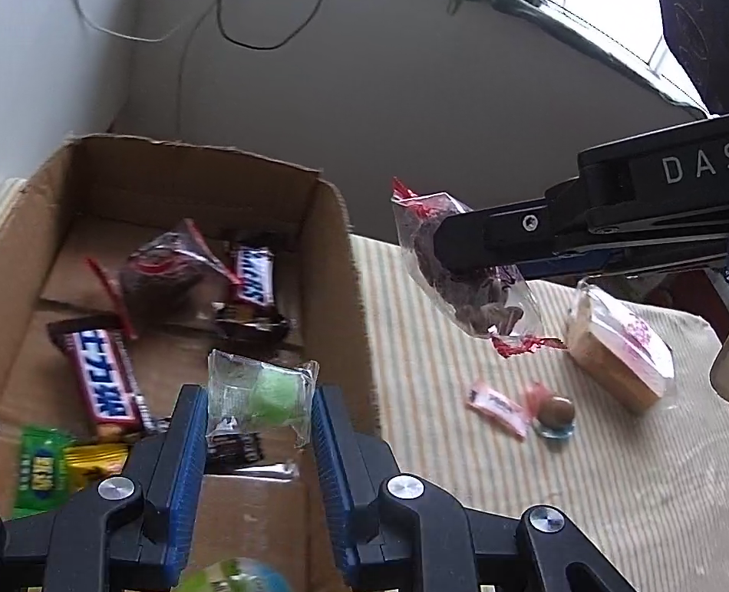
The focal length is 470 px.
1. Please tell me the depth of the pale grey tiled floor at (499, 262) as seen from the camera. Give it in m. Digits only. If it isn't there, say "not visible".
not visible
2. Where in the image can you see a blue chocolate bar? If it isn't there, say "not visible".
(105, 374)
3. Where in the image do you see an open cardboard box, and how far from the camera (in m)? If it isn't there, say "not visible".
(339, 259), 0.243 meters
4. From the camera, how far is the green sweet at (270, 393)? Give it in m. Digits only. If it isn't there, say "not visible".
0.116
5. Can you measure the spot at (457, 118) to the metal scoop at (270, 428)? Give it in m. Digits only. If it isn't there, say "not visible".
not visible
